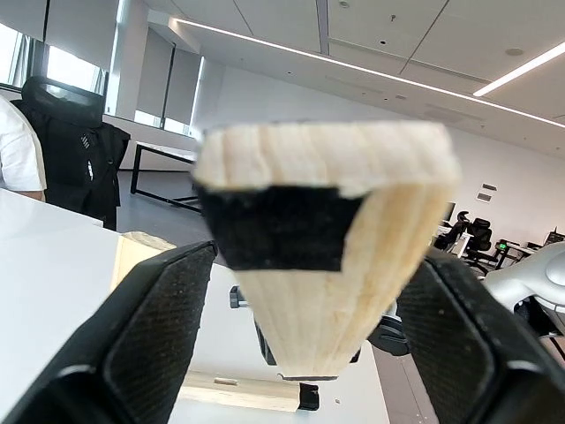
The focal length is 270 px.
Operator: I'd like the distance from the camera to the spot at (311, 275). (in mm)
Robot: 64 mm
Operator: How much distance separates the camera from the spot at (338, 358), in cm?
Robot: 11.6 cm
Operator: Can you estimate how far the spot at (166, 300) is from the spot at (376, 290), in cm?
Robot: 5.3 cm
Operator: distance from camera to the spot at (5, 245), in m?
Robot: 0.512 m
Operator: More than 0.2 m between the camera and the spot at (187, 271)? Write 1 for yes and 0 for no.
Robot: 0
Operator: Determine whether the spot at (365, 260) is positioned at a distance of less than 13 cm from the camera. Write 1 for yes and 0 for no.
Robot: 1
